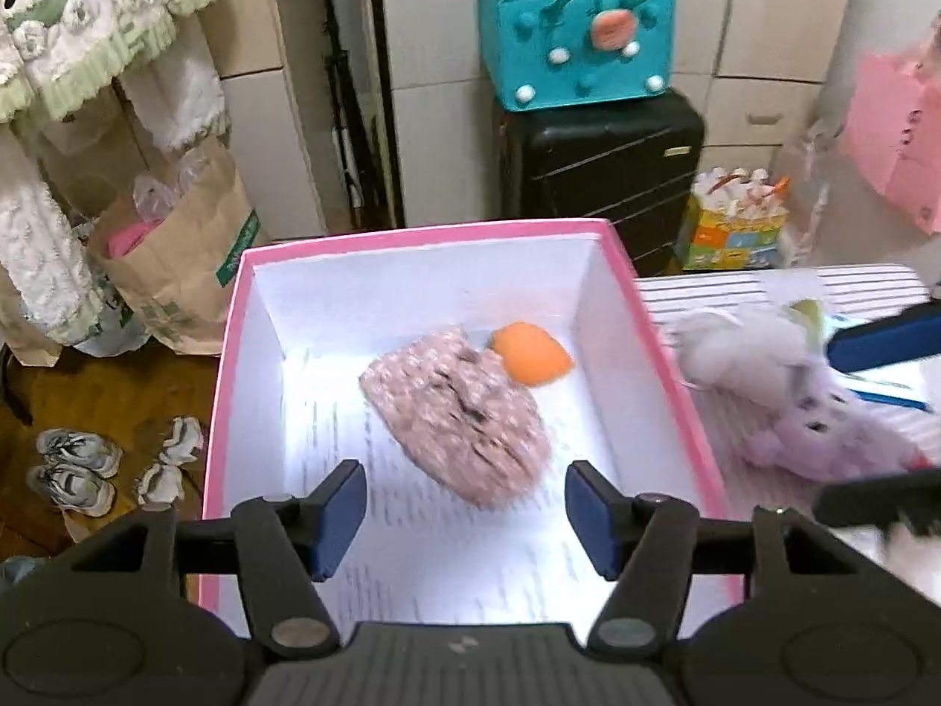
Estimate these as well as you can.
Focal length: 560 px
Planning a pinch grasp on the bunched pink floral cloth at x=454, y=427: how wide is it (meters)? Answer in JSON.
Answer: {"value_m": 0.073}
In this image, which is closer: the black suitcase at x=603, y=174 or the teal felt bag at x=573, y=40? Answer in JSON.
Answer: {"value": "teal felt bag"}
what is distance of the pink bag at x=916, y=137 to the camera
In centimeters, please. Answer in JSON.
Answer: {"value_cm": 72.8}
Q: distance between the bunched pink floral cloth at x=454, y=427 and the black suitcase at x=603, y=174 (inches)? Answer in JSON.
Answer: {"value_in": 27.7}
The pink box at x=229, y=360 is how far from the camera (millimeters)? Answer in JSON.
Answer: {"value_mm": 248}
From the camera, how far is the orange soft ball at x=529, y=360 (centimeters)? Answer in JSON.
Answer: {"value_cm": 33.6}
